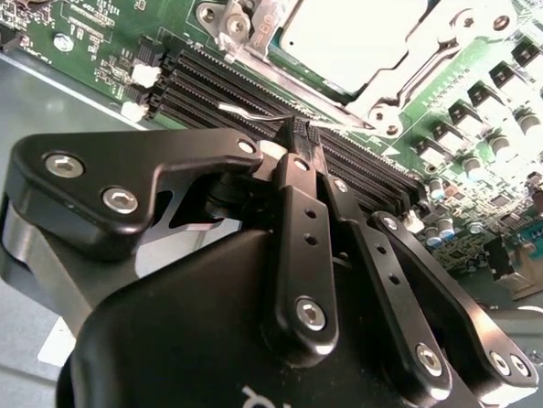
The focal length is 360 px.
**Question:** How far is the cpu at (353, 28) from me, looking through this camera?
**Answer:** Estimated at 13.4 centimeters.

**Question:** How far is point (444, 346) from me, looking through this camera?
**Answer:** Estimated at 9.9 centimeters.

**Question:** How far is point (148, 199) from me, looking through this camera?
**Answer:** Estimated at 7.8 centimeters.

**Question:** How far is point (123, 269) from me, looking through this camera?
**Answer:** Estimated at 7.5 centimeters.

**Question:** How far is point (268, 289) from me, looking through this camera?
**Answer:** Estimated at 7.5 centimeters.

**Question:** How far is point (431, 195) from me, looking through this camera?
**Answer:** Estimated at 18.6 centimeters.

